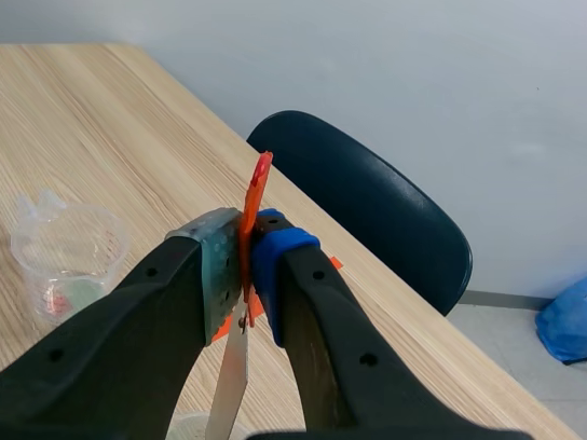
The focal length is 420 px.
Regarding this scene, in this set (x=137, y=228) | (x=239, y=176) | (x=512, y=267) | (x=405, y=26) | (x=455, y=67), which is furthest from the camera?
(x=512, y=267)

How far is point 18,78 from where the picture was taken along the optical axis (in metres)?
0.655

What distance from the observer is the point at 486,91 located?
1.078 meters

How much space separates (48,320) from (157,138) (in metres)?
0.353

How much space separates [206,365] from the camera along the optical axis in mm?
412

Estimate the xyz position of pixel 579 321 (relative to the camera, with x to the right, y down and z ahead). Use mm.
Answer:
(1125, 401, 1662)

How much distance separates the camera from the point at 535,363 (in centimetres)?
170.6

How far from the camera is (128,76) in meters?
0.771

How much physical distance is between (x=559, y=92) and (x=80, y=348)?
4.353ft

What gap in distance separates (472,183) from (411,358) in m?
0.937

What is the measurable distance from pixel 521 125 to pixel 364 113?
0.464 m

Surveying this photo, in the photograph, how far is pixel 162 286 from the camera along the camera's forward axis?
0.274 feet

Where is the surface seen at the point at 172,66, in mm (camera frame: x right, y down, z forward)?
(-267, -338, 917)

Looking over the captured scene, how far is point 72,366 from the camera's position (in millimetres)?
61

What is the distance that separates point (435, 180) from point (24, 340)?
45.06 inches

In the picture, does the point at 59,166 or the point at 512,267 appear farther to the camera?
the point at 512,267

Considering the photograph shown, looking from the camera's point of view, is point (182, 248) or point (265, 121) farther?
point (265, 121)

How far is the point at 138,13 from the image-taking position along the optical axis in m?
0.833

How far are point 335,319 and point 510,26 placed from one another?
111.9 cm

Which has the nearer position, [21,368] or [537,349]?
[21,368]

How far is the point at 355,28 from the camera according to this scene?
921mm

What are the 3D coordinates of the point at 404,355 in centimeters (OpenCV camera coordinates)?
(13.1, 16.1, 50.5)

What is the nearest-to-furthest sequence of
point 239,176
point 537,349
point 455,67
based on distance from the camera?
point 239,176
point 455,67
point 537,349
